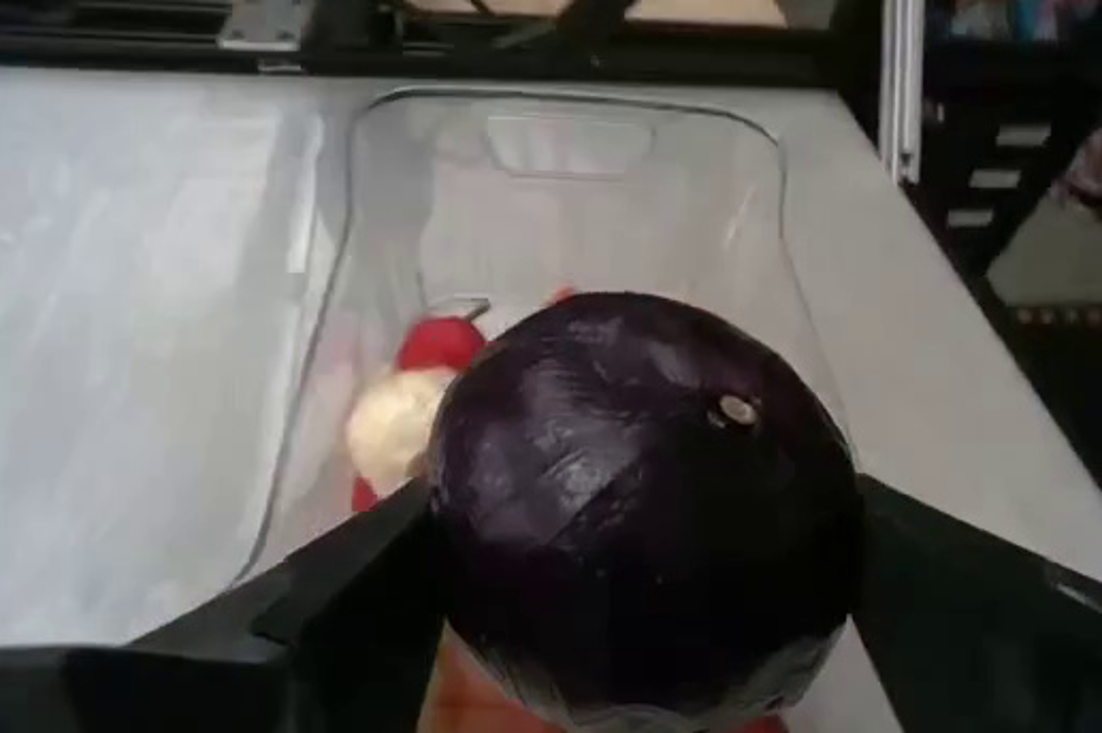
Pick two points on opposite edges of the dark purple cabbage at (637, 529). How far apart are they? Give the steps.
Real span ≈ 5.6 cm
Endpoints: (435, 529), (862, 529)
Span in pixels = 862 - 435 = 427 px
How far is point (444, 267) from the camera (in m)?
0.360
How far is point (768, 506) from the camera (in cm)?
8.2
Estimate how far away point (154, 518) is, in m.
0.260
